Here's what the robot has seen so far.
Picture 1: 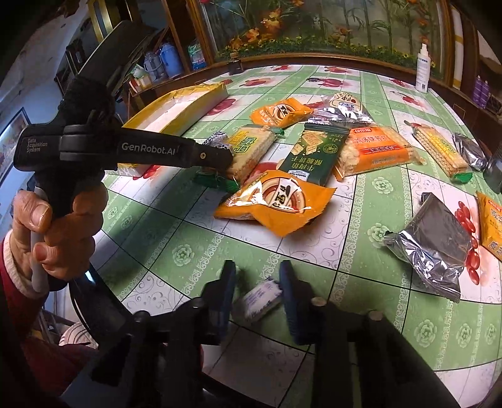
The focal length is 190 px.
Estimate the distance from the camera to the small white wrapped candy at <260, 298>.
0.101m
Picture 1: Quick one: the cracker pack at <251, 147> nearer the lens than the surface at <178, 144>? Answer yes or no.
no
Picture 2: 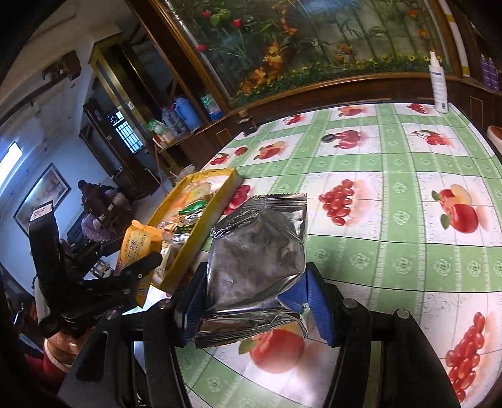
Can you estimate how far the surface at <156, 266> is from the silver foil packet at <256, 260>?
0.143m
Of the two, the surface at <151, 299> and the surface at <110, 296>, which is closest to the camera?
the surface at <110, 296>
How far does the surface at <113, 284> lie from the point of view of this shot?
0.137m
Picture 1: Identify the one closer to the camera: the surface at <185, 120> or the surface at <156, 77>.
the surface at <185, 120>
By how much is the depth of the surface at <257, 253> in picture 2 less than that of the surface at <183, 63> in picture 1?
1.087m
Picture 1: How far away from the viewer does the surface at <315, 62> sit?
0.919m
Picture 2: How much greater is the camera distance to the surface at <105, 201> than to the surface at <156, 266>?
2.251m
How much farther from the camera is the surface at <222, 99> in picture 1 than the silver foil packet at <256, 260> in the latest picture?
0.260m
